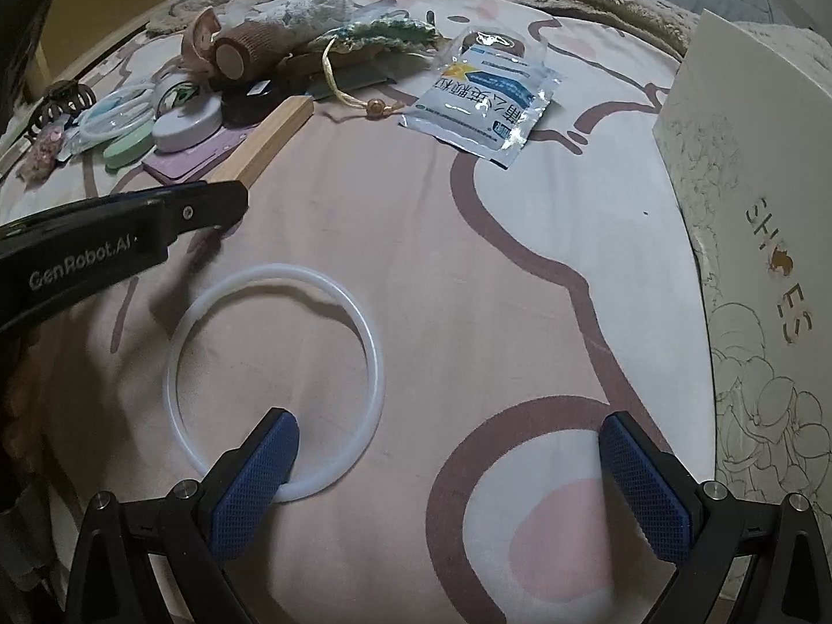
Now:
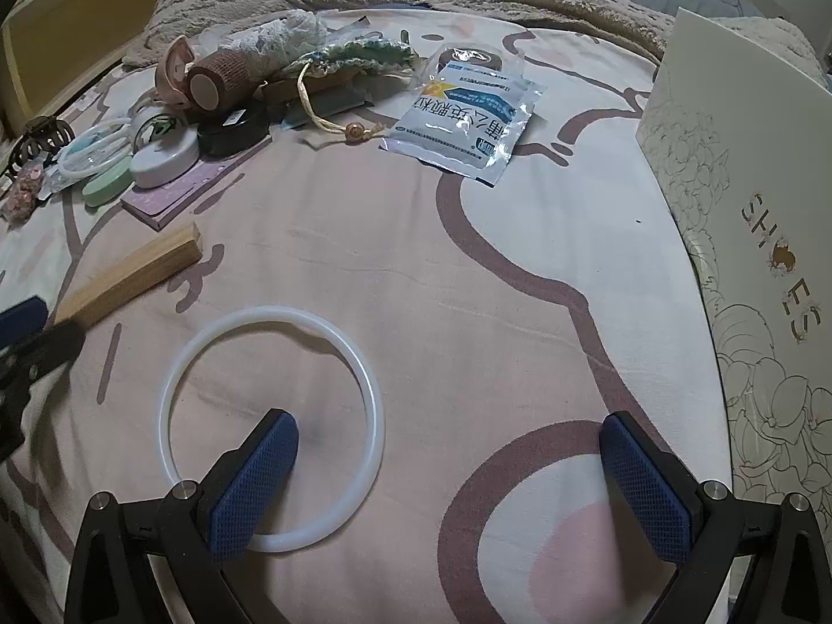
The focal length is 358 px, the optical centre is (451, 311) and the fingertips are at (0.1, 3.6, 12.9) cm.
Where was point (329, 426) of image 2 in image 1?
[331, 387]
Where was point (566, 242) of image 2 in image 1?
[572, 228]
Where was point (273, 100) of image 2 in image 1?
[297, 73]
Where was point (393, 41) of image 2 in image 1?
[418, 21]
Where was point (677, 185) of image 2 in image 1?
[687, 182]
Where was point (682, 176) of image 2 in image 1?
[693, 173]
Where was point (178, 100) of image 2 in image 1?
[203, 68]
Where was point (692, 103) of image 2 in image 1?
[708, 103]
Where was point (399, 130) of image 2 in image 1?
[418, 109]
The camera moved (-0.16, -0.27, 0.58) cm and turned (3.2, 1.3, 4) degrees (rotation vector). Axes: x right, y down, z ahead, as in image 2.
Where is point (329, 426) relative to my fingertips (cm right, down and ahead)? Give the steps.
In image 1: (331, 387)
Lens distortion: too large to triangulate
Estimated depth ≈ 9.9 cm
Right of the camera ≈ -3.7 cm
Down from the camera ≈ 3.5 cm
From the fingertips = (right, down, depth) − fingertips = (-3.7, 3.5, 9.9) − (0.1, 3.6, 12.9) = (-3.8, -0.1, -3.0) cm
Between the fingers? maybe
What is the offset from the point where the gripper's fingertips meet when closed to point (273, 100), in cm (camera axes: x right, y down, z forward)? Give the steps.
In image 1: (297, 73)
Lens distortion: too large to triangulate
Estimated depth ≈ 18.6 cm
Right of the camera ≈ -11.9 cm
Down from the camera ≈ -14.0 cm
From the fingertips = (right, down, depth) − fingertips = (-11.9, -14.0, 18.6) − (0.1, 3.6, 12.9) = (-12.0, -17.6, 5.7) cm
Between the fingers? no
